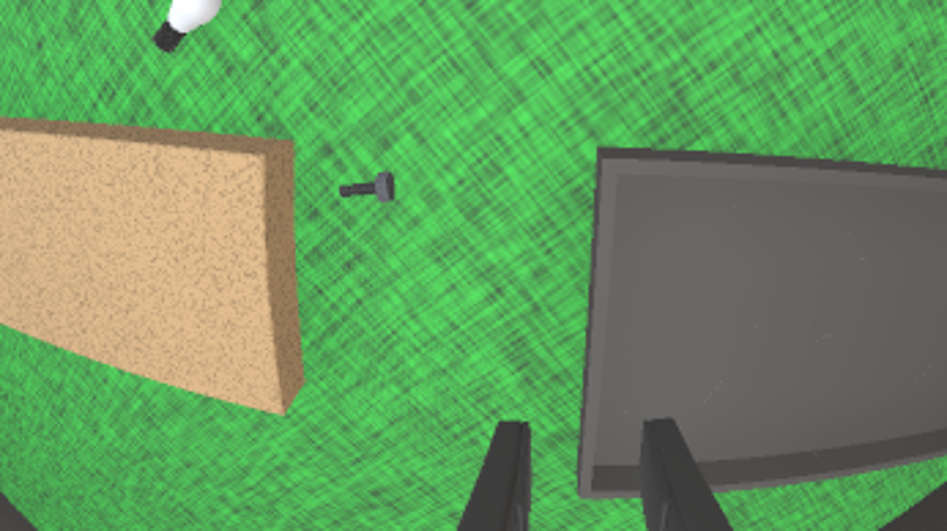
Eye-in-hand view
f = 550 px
Operator: What's the approach distance from the fingertips to the box @ 140,250?
A) 2 inches
B) 23 inches
C) 5 inches
D) 11 inches
Robot: A)
Operator: Give me the side offset to the bolt @ 381,187, measured from the fingertips.
A) right: 3 inches
B) left: 3 inches
Robot: B)
Operator: Tell me the sideways offset of the box @ 140,250 relative to the end effector.
A) left: 7 inches
B) right: 7 inches
Robot: A)
Operator: Quick one: fingertip distance to the tray @ 808,313?
A) 10 inches
B) 6 inches
C) 16 inches
D) 27 inches
Robot: B)
Operator: Is the bulb @ 190,9 less than 10 inches from where the fingers end?
A) No
B) Yes
Robot: B)
Operator: The bolt @ 381,187: does the gripper go up or down in its camera picture to point straight at it?
A) down
B) up
Robot: B)
Operator: how much further forward from fingertips to the bolt @ 381,187
A) 3 inches
B) 2 inches
Robot: A)
